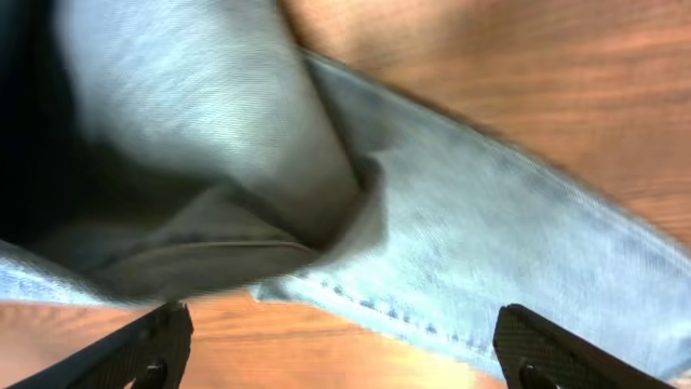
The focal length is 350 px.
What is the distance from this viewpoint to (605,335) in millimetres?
207

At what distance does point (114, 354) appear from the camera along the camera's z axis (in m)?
0.065

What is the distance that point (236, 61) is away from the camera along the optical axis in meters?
0.163

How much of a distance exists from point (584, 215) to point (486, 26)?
10.5 centimetres

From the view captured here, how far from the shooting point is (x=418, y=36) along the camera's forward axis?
149mm

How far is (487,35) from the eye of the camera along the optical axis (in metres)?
0.142

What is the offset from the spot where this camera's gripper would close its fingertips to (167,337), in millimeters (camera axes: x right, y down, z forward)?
(-42, 0, -12)

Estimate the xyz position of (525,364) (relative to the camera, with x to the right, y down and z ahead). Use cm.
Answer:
(4.3, 4.0, 8.1)

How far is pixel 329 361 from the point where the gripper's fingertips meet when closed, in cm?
22.6

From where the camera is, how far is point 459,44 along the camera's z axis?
0.147 metres

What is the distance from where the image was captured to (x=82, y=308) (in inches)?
13.76

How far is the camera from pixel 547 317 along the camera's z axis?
21.0 centimetres

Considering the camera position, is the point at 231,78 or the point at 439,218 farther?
the point at 439,218

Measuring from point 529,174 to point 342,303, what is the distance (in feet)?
0.484

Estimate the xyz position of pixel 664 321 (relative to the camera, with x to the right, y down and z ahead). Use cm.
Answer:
(17.8, 7.1, 19.2)

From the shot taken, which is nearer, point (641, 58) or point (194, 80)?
point (641, 58)

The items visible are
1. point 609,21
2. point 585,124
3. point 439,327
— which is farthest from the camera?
point 439,327

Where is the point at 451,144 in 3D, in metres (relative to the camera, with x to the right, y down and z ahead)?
(0.053, -0.024, 0.170)

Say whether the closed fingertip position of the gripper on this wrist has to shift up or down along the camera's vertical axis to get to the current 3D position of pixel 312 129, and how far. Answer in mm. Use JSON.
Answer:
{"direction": "up", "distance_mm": 67}

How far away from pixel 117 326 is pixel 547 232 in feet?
1.290

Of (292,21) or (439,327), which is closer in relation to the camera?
(292,21)

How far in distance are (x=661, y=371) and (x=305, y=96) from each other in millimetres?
265

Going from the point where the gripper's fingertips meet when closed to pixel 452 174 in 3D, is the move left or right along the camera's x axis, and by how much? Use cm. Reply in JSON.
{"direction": "right", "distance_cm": 5.6}

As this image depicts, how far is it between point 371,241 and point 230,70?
120mm

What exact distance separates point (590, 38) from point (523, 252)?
10.9 cm

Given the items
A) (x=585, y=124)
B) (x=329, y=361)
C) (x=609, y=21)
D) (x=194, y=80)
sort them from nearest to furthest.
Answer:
(x=609, y=21) → (x=585, y=124) → (x=194, y=80) → (x=329, y=361)

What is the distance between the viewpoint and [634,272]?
181 mm
